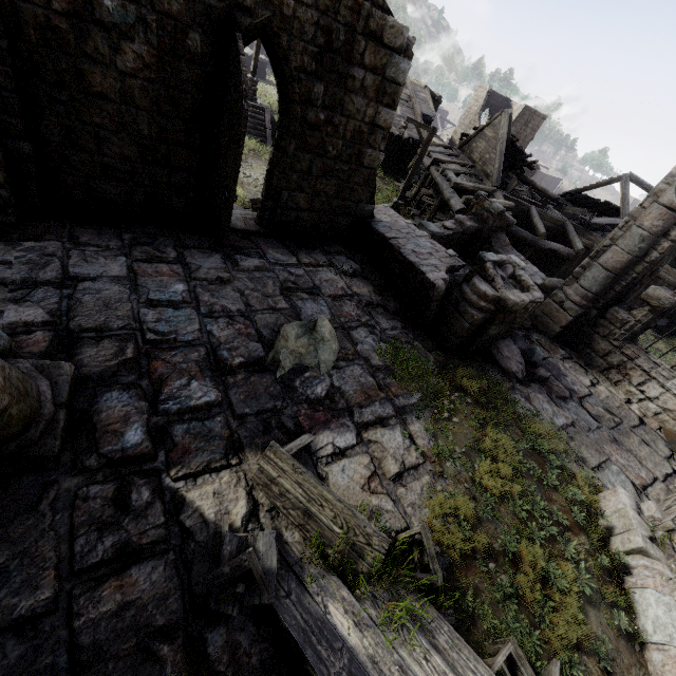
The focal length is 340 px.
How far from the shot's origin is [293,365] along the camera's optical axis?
6.00 meters

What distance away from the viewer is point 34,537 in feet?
10.6

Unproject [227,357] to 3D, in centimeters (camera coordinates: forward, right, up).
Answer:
(559, -183, -32)

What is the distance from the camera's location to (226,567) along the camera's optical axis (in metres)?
3.11

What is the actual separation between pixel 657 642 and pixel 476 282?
20.2 feet

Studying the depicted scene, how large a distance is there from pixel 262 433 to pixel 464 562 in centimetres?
326

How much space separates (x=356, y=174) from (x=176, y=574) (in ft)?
29.6

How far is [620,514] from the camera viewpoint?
19.1 ft

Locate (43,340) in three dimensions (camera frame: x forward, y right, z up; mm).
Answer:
(4645, -4042, -36)

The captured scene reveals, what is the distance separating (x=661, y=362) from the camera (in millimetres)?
9414

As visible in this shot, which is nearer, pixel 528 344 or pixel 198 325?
pixel 198 325

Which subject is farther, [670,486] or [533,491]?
[670,486]

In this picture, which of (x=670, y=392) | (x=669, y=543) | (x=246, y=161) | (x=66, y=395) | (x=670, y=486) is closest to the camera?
(x=66, y=395)

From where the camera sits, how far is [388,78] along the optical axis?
756 cm

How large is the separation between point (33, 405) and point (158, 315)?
9.04ft

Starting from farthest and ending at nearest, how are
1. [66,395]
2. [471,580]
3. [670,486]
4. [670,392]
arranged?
[670,392]
[670,486]
[471,580]
[66,395]

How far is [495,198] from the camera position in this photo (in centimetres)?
1756

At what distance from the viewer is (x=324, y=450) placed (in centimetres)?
505

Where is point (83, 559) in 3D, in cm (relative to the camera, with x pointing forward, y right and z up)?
(326, -245, -214)

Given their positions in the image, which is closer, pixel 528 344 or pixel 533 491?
pixel 533 491

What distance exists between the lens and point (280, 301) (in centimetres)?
721

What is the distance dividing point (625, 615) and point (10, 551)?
7.56m

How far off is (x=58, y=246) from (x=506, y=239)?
13731 mm
